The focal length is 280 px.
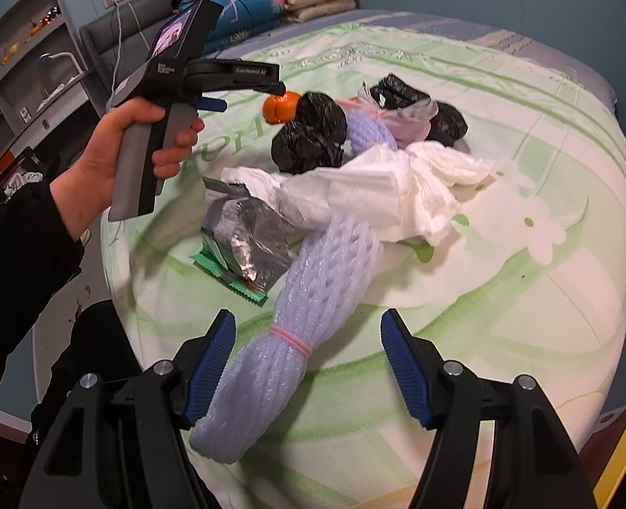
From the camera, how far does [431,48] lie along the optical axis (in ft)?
1.485

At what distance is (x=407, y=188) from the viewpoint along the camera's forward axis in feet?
0.463

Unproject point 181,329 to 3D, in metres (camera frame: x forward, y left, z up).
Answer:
(0.184, 0.098, -0.057)

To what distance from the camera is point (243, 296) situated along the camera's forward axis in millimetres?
182

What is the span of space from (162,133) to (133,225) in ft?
0.456

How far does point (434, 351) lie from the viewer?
90 mm

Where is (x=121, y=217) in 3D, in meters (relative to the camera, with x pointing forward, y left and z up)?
(0.179, 0.153, 0.028)

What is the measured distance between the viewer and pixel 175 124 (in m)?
0.200

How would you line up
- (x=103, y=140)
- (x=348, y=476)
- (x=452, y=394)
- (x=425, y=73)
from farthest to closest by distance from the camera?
(x=425, y=73)
(x=103, y=140)
(x=348, y=476)
(x=452, y=394)

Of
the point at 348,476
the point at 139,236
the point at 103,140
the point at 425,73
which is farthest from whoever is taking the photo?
the point at 425,73

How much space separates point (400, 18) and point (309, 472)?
5.403 feet

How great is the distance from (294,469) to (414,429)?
68 mm

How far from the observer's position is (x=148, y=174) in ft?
0.629

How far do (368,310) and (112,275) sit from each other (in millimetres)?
300

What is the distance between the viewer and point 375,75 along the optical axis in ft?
1.274

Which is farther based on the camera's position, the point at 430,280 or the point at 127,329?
the point at 127,329

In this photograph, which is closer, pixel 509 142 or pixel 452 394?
pixel 452 394

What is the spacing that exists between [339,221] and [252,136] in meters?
0.248

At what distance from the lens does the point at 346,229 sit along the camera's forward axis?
14.1 cm

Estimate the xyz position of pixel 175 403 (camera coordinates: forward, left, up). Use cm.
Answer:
(6.6, 4.1, -4.5)

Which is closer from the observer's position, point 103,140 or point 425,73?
point 103,140

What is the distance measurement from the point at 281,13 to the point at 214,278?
1713mm

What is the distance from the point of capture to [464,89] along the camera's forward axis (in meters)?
0.318
